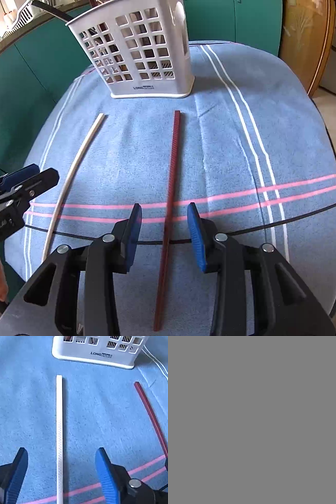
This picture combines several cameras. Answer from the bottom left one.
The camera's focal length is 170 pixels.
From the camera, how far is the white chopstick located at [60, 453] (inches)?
Approximately 6 inches.
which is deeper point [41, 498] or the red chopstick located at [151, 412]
The red chopstick located at [151, 412] is further away.
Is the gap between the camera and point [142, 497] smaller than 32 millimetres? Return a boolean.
false
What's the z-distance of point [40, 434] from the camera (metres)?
0.17 metres.
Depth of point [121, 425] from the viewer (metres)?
The depth is 0.20 metres.
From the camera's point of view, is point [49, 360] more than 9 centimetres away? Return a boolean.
true
